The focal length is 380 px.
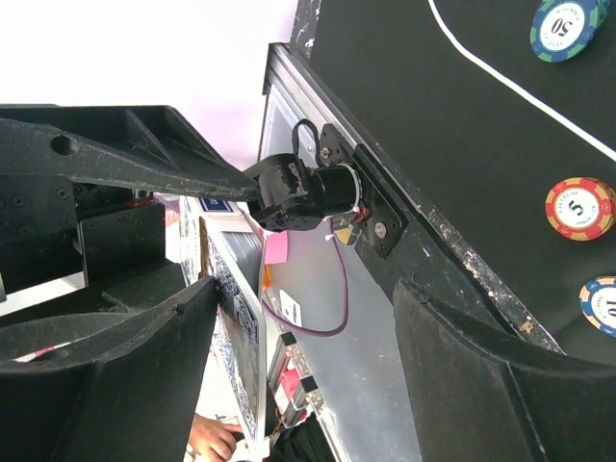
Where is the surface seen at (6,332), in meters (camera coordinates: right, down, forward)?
(-0.140, 0.045, 0.173)

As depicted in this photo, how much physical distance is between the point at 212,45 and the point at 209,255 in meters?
0.55

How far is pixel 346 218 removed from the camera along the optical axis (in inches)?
20.50

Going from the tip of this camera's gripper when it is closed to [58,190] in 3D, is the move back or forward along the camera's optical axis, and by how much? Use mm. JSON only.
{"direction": "forward", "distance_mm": 25}

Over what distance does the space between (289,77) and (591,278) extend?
1.668 ft

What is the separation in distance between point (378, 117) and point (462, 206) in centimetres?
14.8

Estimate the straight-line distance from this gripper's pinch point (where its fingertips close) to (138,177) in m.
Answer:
0.08

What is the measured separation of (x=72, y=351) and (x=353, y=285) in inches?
19.72

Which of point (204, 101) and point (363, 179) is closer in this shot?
point (363, 179)

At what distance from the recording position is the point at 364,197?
477 millimetres

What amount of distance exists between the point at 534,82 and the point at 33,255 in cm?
33.1

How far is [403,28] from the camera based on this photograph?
0.37 m

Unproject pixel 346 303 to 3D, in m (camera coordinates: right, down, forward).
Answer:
(0.057, 0.105, 0.578)

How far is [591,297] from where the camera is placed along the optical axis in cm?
25.3

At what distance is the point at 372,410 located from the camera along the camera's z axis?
0.59m

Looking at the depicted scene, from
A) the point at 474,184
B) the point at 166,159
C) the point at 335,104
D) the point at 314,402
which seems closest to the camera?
the point at 166,159

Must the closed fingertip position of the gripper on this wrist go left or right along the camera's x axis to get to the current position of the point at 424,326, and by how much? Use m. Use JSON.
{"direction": "right", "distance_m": 0.034}

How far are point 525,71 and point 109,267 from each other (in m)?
0.31

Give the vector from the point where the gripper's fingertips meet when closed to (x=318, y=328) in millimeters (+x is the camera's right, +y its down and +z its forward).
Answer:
(20, 158, 567)

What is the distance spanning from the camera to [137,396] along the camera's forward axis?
3.06 inches

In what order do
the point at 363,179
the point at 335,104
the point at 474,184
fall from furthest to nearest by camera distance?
the point at 335,104 > the point at 363,179 > the point at 474,184

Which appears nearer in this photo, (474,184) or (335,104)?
(474,184)

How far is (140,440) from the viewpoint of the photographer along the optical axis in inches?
3.13

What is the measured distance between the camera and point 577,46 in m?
0.23

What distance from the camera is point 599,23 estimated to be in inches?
8.73

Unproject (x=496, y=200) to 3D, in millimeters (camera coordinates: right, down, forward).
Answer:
(158, -29, 316)

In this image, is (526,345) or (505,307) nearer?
(526,345)
